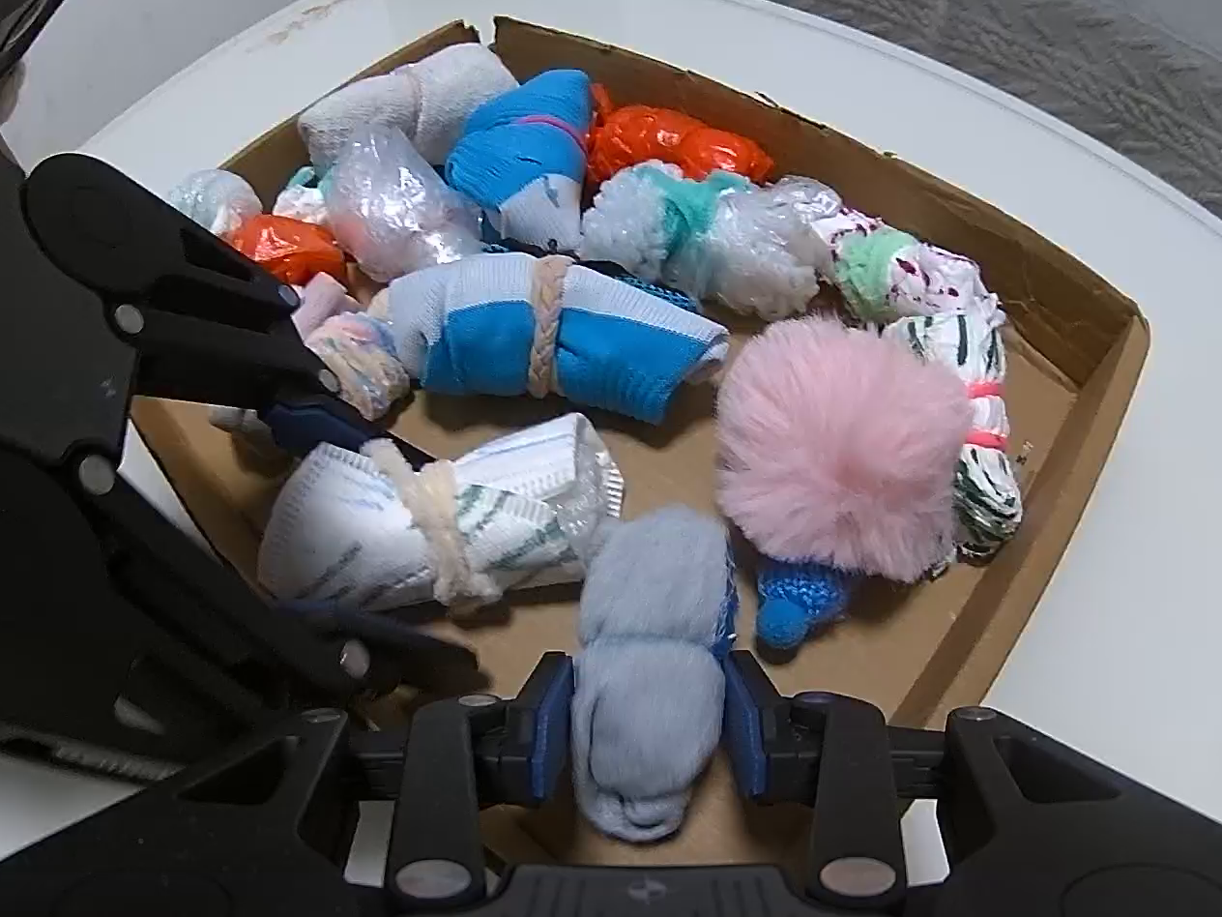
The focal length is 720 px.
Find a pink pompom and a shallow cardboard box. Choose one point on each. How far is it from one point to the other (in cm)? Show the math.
Pink pompom: pixel (840, 434), depth: about 15.0 cm
Shallow cardboard box: pixel (1076, 360), depth: about 20.1 cm
Difference in the image plane: about 10.1 cm
Depth difference = 20.1 - 15.0 = 5.1 cm
Distance = sqrt(difference in the image plane^2 + depth difference^2) = sqrt(10.1^2 + 5.1^2) = 11.3 cm
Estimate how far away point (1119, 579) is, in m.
0.176
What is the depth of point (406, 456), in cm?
16.0
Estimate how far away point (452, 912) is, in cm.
5.3
